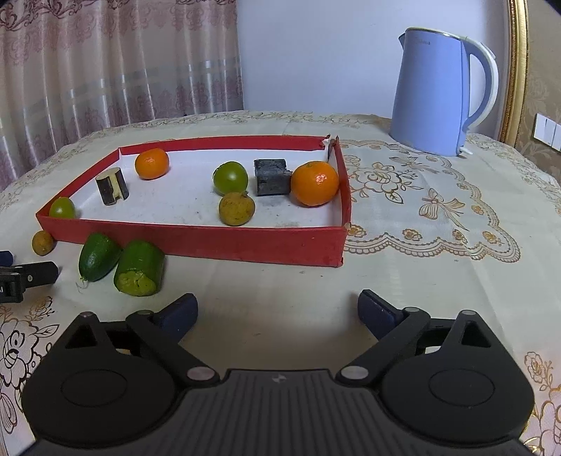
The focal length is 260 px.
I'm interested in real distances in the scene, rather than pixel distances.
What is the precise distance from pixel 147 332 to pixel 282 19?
1325 millimetres

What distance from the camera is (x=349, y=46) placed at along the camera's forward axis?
86.3cm

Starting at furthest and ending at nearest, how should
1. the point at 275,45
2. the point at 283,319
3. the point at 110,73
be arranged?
1. the point at 275,45
2. the point at 110,73
3. the point at 283,319

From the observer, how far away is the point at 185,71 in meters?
1.00

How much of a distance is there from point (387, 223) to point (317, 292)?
10.7cm

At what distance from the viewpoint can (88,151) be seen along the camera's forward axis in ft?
1.60

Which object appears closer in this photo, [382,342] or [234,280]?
[382,342]

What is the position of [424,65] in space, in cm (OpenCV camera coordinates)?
(25.2, -28.7, 32.9)

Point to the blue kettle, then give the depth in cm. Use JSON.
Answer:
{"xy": [431, 91], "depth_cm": 34.6}

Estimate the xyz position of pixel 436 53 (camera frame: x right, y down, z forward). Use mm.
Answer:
(266, -301, 303)

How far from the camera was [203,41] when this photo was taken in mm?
992

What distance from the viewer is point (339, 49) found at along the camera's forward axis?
35.16 inches

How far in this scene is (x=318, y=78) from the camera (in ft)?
3.35

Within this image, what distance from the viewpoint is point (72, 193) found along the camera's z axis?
25.6 cm

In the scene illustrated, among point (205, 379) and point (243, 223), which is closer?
point (205, 379)

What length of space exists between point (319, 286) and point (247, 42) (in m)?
1.36

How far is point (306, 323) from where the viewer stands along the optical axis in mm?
149

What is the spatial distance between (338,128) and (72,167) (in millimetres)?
553

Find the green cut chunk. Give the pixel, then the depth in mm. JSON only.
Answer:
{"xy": [139, 268], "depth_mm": 153}
